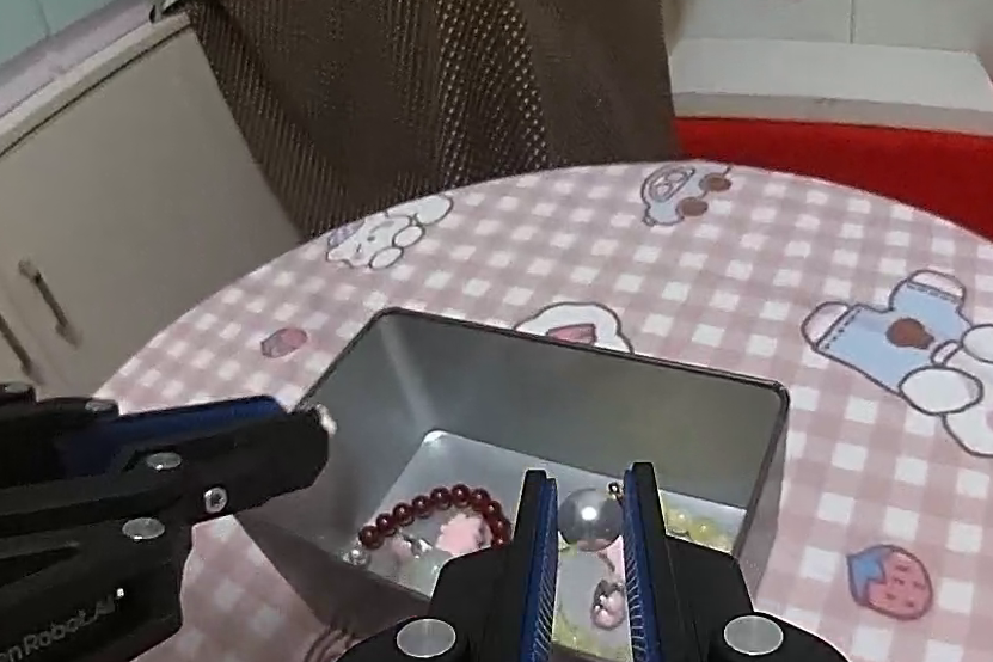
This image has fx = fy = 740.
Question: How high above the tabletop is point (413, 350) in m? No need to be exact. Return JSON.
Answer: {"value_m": 0.05}

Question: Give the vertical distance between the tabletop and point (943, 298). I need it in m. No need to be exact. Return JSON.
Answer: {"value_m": 0.00}

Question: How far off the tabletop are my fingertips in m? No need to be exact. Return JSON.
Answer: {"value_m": 0.11}

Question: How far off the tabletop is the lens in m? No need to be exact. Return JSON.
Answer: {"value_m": 0.22}

